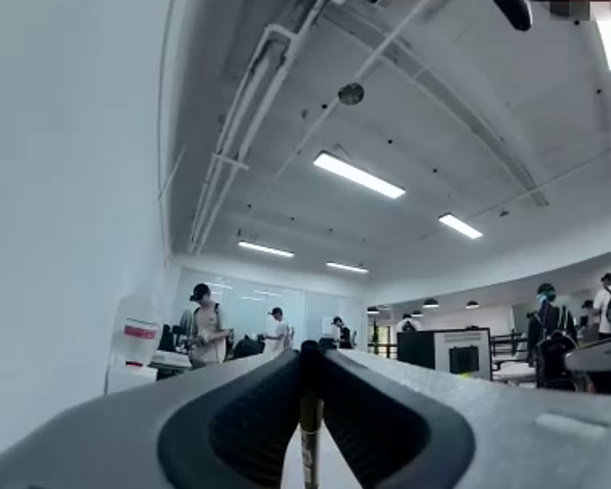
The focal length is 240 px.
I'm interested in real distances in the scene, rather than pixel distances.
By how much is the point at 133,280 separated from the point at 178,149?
49.31 inches

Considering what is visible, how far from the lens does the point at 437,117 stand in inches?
100.45

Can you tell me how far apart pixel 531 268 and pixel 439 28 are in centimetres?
454.1

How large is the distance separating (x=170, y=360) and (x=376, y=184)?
3107mm

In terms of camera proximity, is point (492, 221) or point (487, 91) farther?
point (492, 221)

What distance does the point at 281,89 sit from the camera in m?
2.475

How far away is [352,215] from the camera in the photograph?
5171 mm

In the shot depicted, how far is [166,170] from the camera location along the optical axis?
6.008 feet

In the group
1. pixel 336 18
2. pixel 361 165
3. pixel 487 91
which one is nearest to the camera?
pixel 336 18

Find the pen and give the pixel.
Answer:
(310,446)

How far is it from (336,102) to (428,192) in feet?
9.905

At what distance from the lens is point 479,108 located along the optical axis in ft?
7.275

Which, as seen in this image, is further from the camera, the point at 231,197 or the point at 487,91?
the point at 231,197

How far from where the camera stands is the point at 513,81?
1776mm

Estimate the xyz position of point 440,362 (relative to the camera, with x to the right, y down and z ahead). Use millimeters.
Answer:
(675, 599, 1070)

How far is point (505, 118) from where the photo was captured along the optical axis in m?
2.240

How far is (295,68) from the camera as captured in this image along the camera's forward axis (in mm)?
2202

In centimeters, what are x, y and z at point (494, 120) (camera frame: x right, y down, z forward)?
(231.2, -150.0, 231.3)
